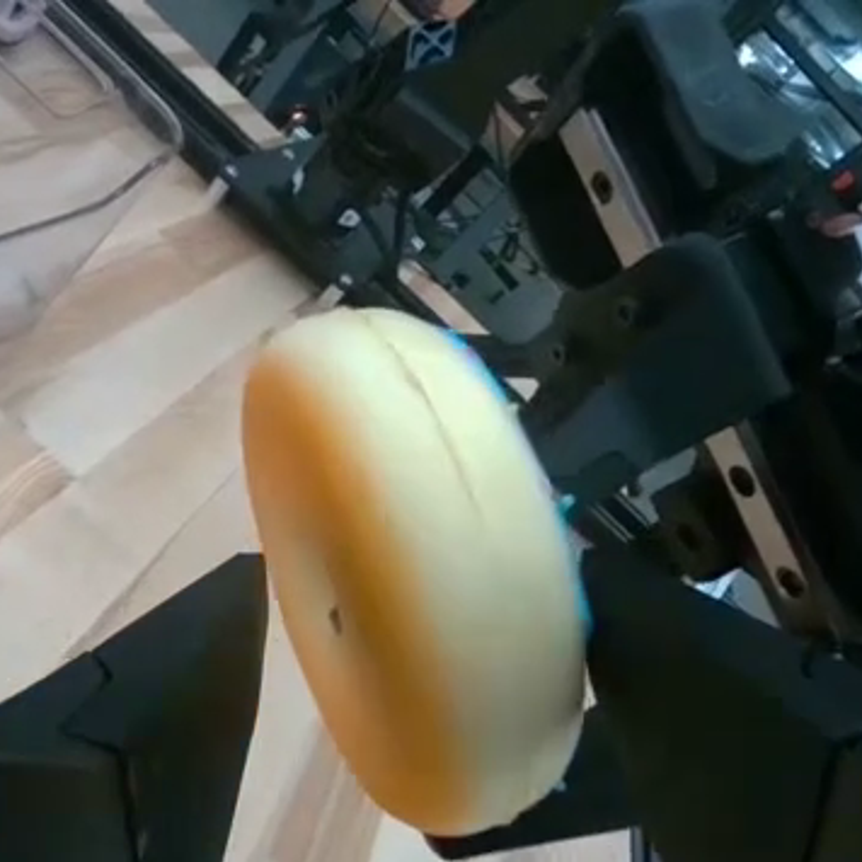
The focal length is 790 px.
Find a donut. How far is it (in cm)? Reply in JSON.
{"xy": [412, 531], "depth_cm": 8.5}
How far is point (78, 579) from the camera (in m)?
0.293
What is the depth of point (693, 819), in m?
0.078
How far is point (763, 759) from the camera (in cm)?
6.7
